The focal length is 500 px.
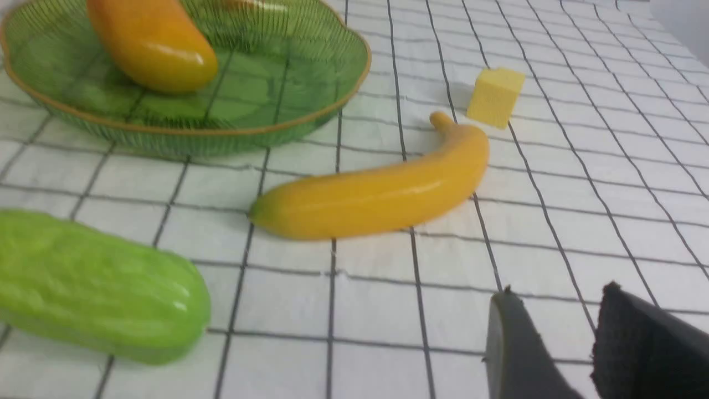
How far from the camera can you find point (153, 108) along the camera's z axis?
36.5 cm

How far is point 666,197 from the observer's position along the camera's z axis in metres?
0.388

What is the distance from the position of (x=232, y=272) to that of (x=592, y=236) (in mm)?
236

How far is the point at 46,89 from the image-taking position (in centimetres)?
34.4

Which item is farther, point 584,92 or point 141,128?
point 584,92

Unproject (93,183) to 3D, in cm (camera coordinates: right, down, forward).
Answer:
(-16.3, -1.5, 30.3)

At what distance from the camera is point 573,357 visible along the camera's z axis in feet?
0.873

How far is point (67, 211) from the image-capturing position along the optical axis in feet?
0.932

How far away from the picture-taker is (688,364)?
0.087 metres

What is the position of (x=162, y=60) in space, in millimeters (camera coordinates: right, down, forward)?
(-138, -102, 345)

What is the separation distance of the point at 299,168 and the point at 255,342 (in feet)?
0.451

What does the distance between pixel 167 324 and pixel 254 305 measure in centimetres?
5.9

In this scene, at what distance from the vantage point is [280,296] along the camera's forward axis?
0.871 ft

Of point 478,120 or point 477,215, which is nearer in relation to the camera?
point 477,215

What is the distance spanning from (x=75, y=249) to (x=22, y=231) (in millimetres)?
24

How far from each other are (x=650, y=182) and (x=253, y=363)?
33.6 cm

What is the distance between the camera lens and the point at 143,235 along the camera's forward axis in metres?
0.281

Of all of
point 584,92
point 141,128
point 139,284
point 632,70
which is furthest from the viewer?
point 632,70

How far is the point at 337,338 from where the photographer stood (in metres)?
0.252

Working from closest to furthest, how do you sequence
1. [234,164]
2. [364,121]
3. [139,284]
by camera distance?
[139,284] < [234,164] < [364,121]

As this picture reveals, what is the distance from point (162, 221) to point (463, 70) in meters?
0.329

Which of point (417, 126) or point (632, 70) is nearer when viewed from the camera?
point (417, 126)

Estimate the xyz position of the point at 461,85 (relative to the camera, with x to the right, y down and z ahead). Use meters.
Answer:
(0.090, -0.116, 0.472)
